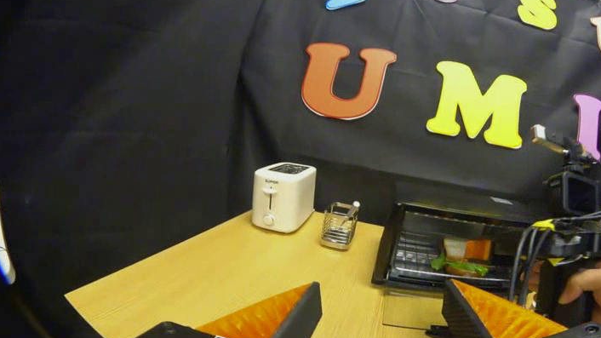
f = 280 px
the spot at x=443, y=62 or the spot at x=523, y=332 nearer to camera Answer: spot at x=523, y=332
Can you tell if the spot at x=576, y=54 is more than 20 cm away from the camera? (yes/no) Answer: yes
I want to know how far the spot at x=289, y=3 is from the camera. I need it in cm. A rough figure will do. Digits only. Answer: 87
How far back from the lens is the spot at x=472, y=119? I need it in cm. A rough figure will do. Digits only. Answer: 71
Estimate depth: the spot at x=197, y=40. I need it in cm. A rough figure will do. Digits only. Answer: 73
Does the spot at x=220, y=321 fall at a range of less than 4.2 cm from the camera? (yes/no) Answer: no
Estimate the real-world distance between the spot at x=443, y=62 and the spot at x=523, y=332. I need it in cm. A rough figure will do. Digits only. Answer: 90
